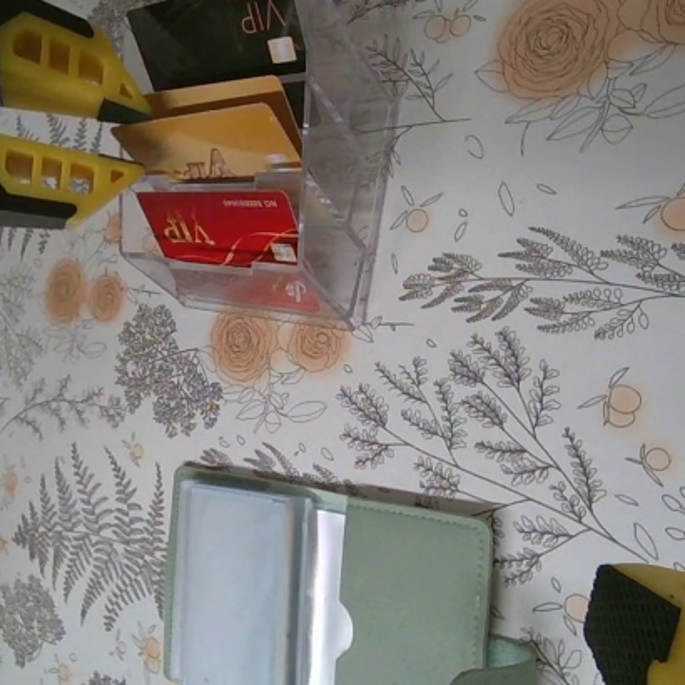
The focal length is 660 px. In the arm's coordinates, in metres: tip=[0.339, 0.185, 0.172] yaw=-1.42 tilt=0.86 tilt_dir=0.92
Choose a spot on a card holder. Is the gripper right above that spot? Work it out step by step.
Card holder: pixel (328, 613)
Spot straight below the gripper: (565, 505)
Error right in the picture ≈ -0.091 m
Error up in the picture ≈ -0.046 m
Picture right, in the arm's axes = (cos(yaw), sin(yaw)) = (cos(-1.42), sin(-1.42)) = (0.150, -0.989)
Picture up, in the arm's axes = (-sin(yaw), cos(yaw)) = (0.989, 0.150)
Move = error right × picture right + error up × picture up = -0.091 × (0.150, -0.989) + (-0.046) × (0.989, 0.150) = (-0.059, 0.083) m
Target = tip + move = (0.339, 0.185) + (-0.059, 0.083) = (0.280, 0.268) m
Length of the move = √((-0.059)² + 0.083²) = 0.102 m
Lined up (within 0.02 m)? 0.102 ≥ 0.02, so no
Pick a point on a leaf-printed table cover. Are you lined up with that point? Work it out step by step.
Leaf-printed table cover: pixel (568, 366)
Spot straight below the gripper: (565, 505)
Error right in the picture ≈ 0.005 m
Error up in the picture ≈ 0.046 m
Picture right, in the arm's axes = (cos(yaw), sin(yaw)) = (cos(-1.42), sin(-1.42)) = (0.150, -0.989)
Picture up, in the arm's axes = (-sin(yaw), cos(yaw)) = (0.989, 0.150)
Move = error right × picture right + error up × picture up = 0.005 × (0.150, -0.989) + 0.046 × (0.989, 0.150) = (0.046, 0.002) m
Target = tip + move = (0.339, 0.185) + (0.046, 0.002) = (0.385, 0.187) m
Length of the move = √(0.046² + 0.002²) = 0.046 m
Lined up (within 0.02 m)? 0.046 ≥ 0.02, so no
